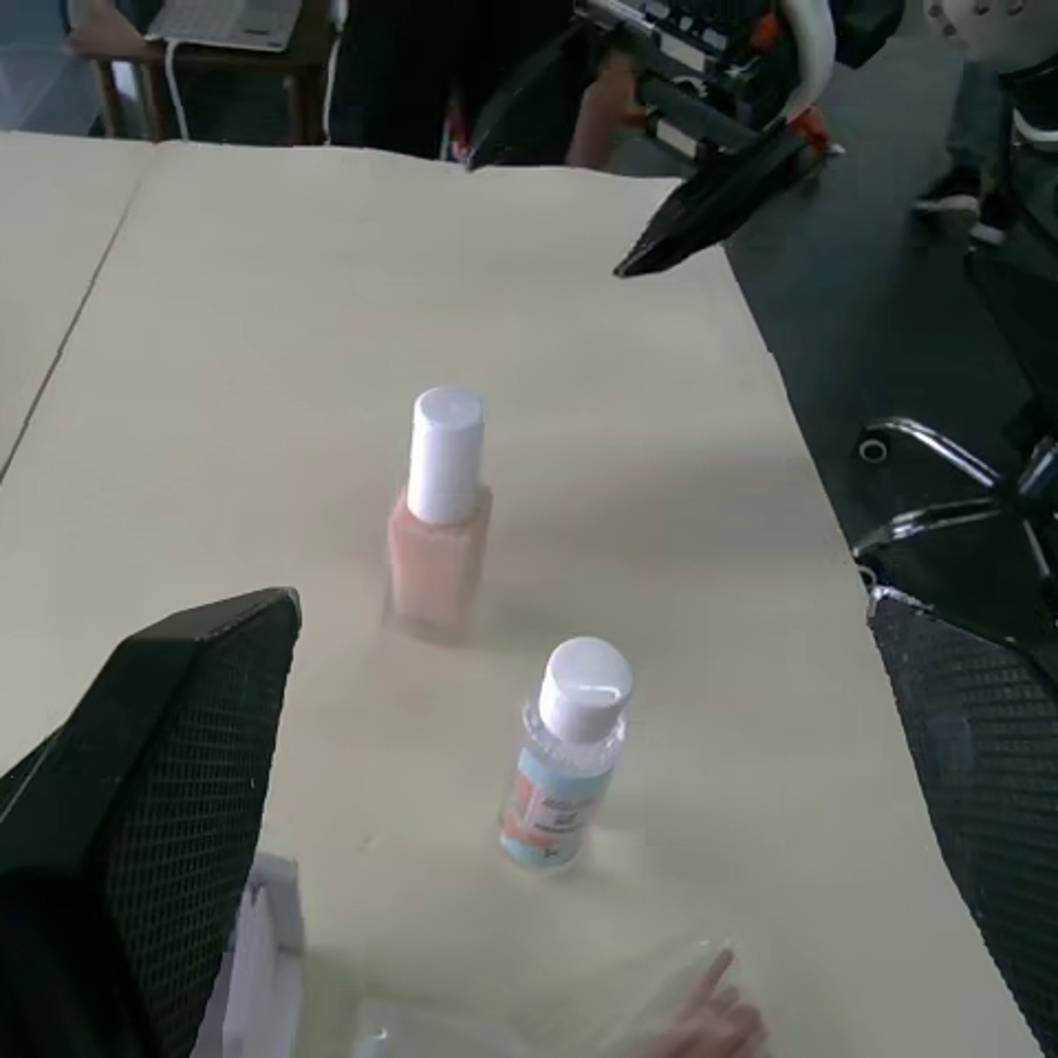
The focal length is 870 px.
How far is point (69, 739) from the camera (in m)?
0.07
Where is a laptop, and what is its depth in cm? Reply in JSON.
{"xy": [247, 34], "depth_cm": 120.5}
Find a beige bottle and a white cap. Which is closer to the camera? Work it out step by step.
Beige bottle: pixel (439, 523), depth ~ 30.3 cm
White cap: pixel (585, 693), depth ~ 22.5 cm
Compare the depths: 22.5 < 30.3
Closer: white cap
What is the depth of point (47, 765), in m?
0.06
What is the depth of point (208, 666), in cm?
7.4
